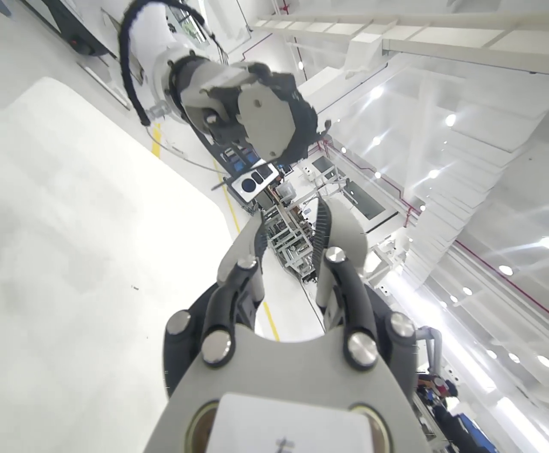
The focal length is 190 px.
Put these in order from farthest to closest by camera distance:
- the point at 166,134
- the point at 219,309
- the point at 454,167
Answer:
the point at 454,167 → the point at 166,134 → the point at 219,309

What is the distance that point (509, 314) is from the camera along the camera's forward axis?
4.360 m

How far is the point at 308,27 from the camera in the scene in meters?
4.639

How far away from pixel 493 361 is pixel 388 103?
7.035m

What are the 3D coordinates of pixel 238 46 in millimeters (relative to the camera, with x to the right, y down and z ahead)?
(-1650, -5204, 6006)

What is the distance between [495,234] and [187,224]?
5515 mm

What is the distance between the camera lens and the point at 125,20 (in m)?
0.127

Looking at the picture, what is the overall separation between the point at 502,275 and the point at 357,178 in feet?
13.672

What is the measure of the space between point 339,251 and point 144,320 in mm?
344

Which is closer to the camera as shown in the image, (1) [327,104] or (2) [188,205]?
(2) [188,205]

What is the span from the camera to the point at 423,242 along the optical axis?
5343mm

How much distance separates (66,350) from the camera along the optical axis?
7.74 inches

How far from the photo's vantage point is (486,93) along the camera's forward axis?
2654 millimetres

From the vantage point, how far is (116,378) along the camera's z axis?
0.219 meters

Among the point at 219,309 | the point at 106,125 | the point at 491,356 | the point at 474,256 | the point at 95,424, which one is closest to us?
the point at 219,309

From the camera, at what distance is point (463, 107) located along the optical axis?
2.988 meters

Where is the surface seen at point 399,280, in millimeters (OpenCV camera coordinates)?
(3789, 2403, 6636)

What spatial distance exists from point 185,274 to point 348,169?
264.24 inches

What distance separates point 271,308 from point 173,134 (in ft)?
9.686

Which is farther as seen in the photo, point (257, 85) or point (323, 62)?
point (323, 62)

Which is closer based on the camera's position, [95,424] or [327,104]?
[95,424]

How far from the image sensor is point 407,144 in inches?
171.47

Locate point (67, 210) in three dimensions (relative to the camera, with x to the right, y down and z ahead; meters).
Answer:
(-0.328, -0.002, 0.281)
